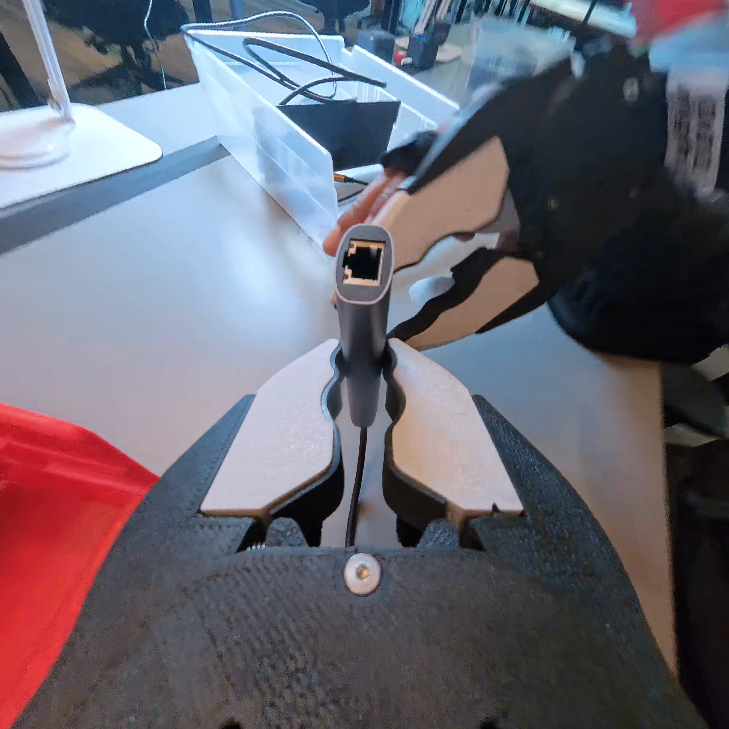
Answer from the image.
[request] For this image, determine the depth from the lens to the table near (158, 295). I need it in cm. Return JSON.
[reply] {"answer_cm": 25.9}
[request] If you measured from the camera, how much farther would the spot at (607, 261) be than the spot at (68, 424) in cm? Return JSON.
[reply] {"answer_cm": 20.2}
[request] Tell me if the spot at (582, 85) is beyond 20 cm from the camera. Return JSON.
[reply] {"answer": false}
